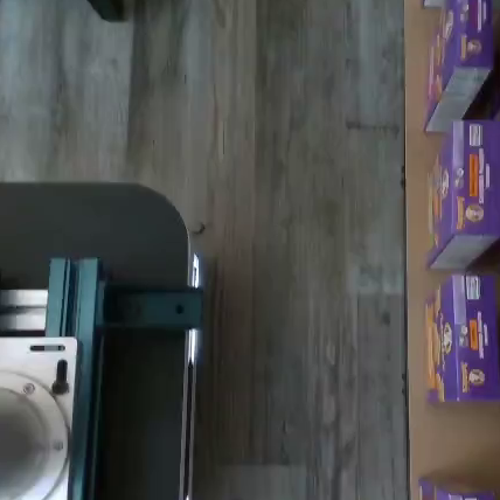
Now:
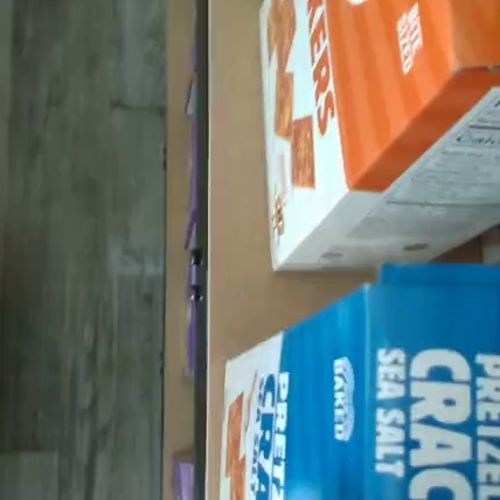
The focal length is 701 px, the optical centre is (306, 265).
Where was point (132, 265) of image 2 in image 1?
[370, 284]
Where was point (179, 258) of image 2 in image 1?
[420, 278]
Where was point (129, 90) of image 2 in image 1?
[364, 110]
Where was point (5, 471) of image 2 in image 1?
[258, 481]
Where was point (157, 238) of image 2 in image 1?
[393, 257]
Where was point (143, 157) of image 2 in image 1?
[378, 176]
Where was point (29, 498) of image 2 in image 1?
out of view
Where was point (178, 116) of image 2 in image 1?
[416, 134]
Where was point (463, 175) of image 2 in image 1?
out of view
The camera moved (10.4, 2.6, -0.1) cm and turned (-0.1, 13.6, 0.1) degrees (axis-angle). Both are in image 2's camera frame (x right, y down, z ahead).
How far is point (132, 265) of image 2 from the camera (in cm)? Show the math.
Match in image 1: (370, 284)
Lens distortion: small
Without the rotation = (370, 284) rotated by (0.1, -13.6, -0.1) degrees = (203, 283)
Parallax in x = 203 - 132 = 71 px
Pixels from centre = 203 - 306 = -103 px
Depth = (focal length * move right - pixels from centre * move ahead) / parallax = (701 * 10.4 - (-103) * (-0.1)) / 71 = (7290.4 - 10.3) / 71 = 7280.1 / 71 = 102.5 cm
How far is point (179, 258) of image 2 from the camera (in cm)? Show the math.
Match in image 1: (420, 278)
Lens distortion: small
Without the rotation = (420, 278) rotated by (0.1, -13.6, -0.1) degrees = (253, 277)
Parallax in x = 253 - 179 = 74 px
Pixels from centre = 253 - 306 = -53 px
Depth = (focal length * move right - pixels from centre * move ahead) / parallax = (701 * 10.4 - (-53) * (-0.1)) / 74 = (7290.4 - 5.3) / 74 = 7285.1 / 74 = 98.4 cm
